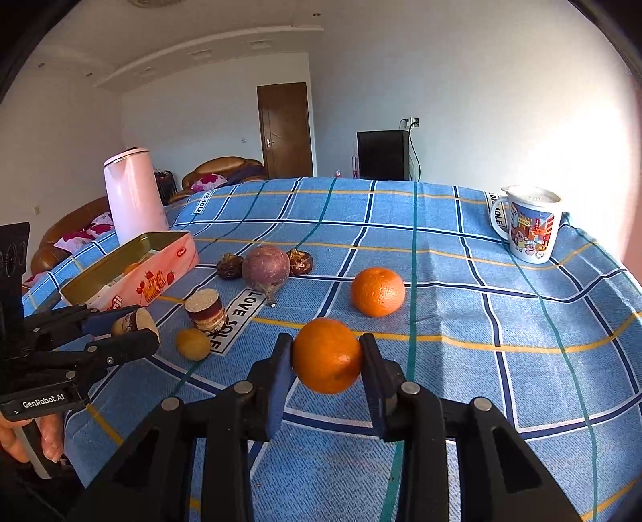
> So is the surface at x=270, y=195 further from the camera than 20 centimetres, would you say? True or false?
true
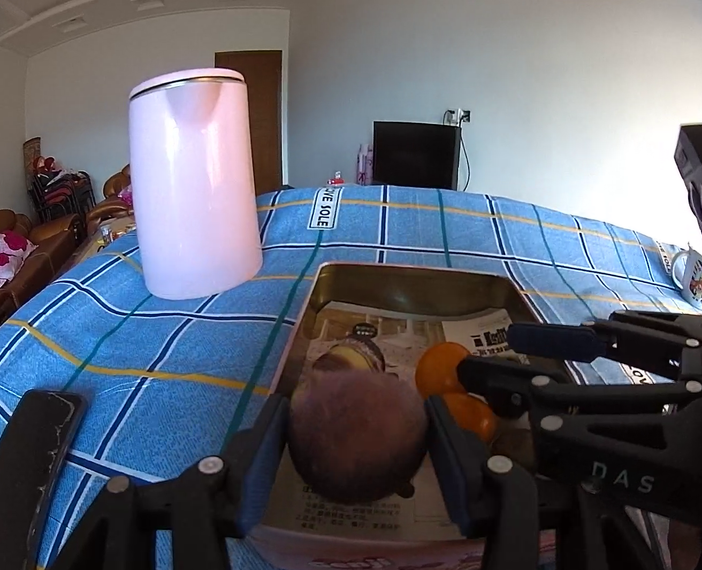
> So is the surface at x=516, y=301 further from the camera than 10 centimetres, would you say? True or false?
true
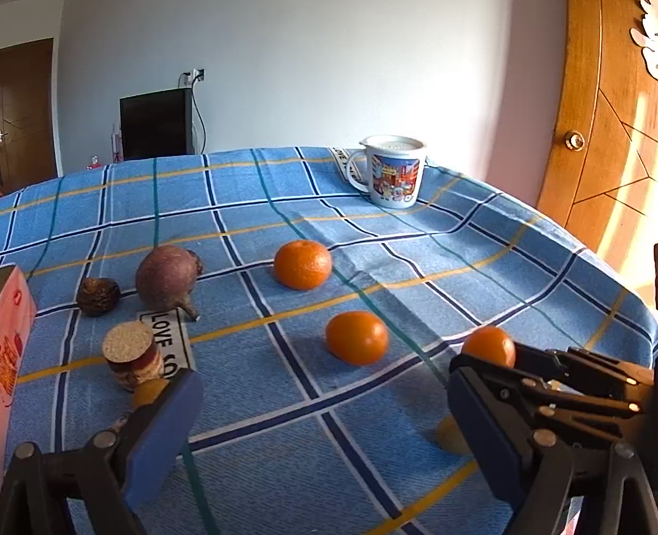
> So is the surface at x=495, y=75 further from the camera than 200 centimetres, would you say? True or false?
false
